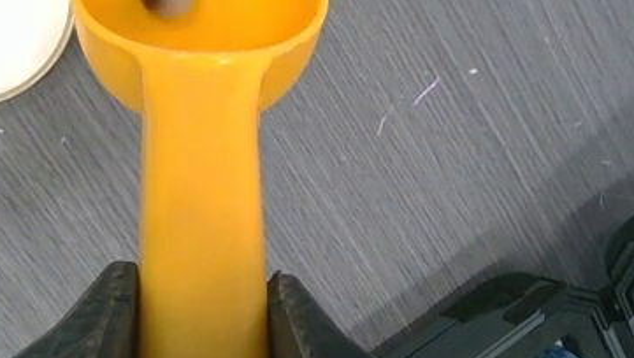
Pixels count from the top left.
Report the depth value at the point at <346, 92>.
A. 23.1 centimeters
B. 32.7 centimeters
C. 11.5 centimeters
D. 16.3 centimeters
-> B
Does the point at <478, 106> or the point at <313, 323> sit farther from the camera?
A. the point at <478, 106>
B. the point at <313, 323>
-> A
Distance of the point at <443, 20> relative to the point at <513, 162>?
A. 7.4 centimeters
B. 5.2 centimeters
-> A
